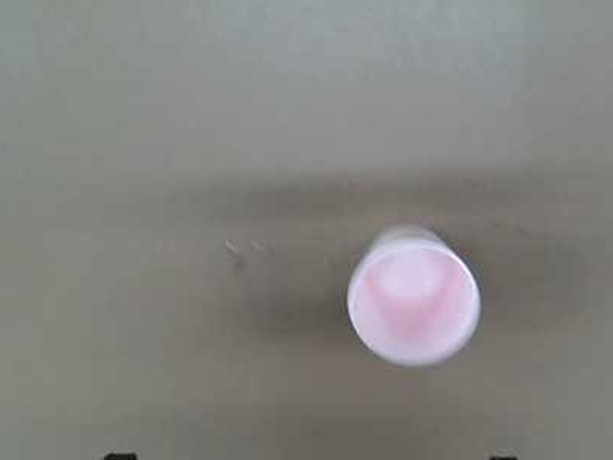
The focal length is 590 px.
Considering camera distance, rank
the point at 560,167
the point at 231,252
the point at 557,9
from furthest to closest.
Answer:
the point at 231,252 → the point at 560,167 → the point at 557,9

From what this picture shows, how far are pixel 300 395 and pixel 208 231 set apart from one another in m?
0.146

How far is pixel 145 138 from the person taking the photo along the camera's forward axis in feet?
1.384

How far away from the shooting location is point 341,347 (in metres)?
0.446

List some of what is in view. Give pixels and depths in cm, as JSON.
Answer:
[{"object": "cup", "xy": [413, 295], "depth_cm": 41.7}]

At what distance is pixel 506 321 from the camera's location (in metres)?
0.426

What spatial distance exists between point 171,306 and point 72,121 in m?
0.149

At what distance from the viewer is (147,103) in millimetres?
415

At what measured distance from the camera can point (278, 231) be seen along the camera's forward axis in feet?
1.405

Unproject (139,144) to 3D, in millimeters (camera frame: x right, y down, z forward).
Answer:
(-115, -59, 424)

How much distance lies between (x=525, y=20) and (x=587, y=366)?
25.4 cm

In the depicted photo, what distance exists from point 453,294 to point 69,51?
1.002ft

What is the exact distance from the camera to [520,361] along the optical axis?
0.433 metres

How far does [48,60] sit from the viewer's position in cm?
41.6

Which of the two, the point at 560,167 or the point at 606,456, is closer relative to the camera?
the point at 560,167

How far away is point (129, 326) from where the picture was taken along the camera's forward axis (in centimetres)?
46.1

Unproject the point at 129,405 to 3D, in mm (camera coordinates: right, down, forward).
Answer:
(-141, 140, 480)

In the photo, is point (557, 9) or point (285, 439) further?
point (285, 439)
